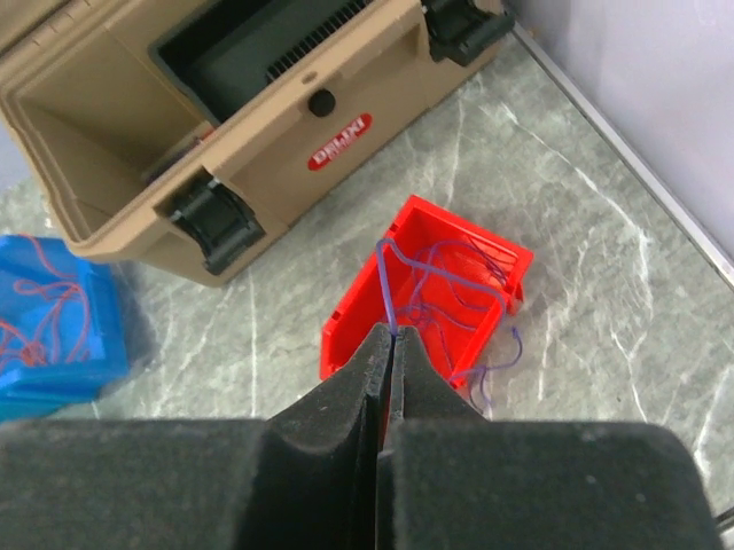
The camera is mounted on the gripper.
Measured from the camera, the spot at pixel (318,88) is 409 mm away.
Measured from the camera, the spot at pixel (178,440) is 34 mm away.
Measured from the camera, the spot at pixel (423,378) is 97 mm away.
